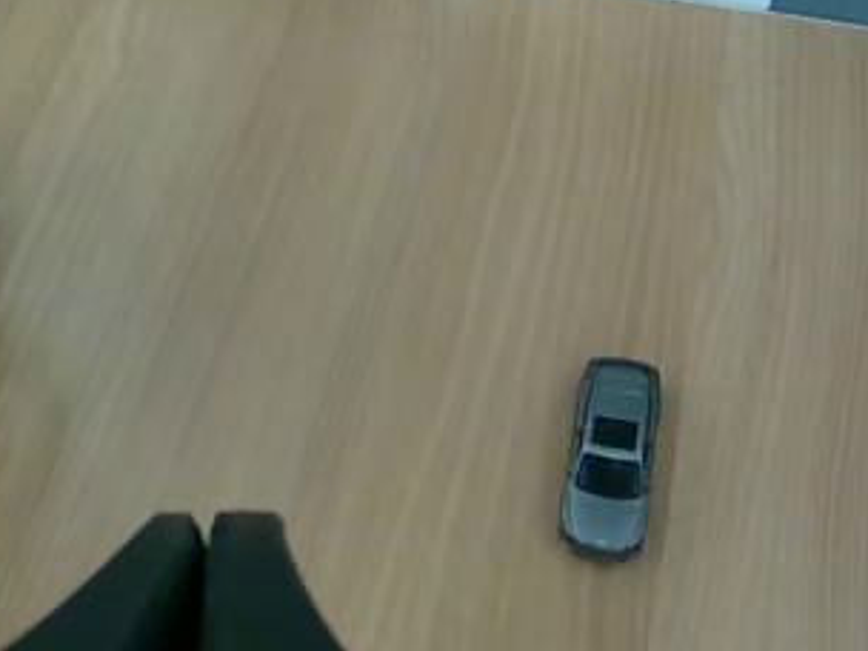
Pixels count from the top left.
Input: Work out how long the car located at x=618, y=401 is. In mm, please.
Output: about 65 mm
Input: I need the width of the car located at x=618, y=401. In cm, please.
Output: about 2.6 cm
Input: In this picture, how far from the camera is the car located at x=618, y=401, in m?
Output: about 0.358 m
